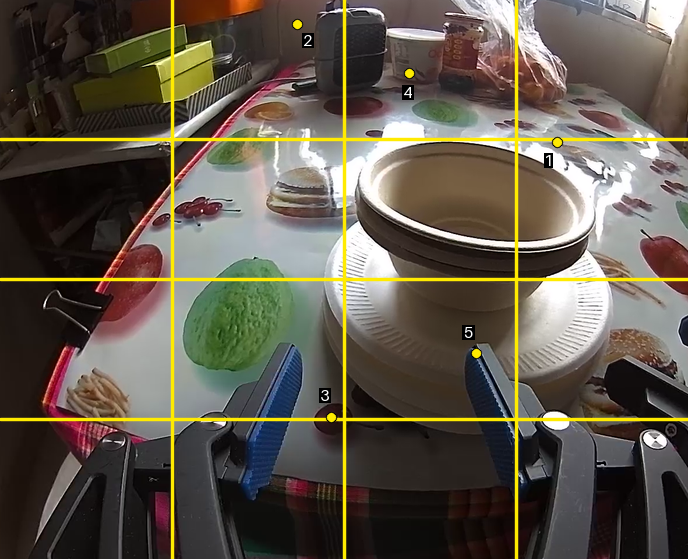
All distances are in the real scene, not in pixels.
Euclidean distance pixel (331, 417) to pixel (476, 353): 0.095 m.
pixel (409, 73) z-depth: 0.538 m.
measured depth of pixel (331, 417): 0.174 m.
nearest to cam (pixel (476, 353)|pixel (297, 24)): Pixel (476, 353).
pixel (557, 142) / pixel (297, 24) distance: 0.653 m.
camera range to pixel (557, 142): 0.383 m.
